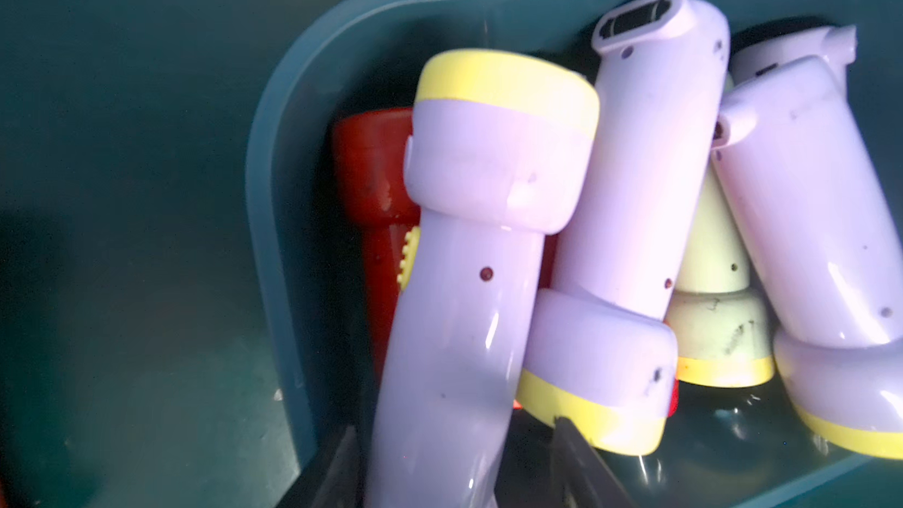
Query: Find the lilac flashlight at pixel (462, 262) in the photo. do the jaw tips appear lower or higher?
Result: Lower.
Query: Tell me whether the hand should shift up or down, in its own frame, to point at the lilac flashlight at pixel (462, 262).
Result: Up.
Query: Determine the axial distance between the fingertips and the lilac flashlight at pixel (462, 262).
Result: About 0.9 centimetres.
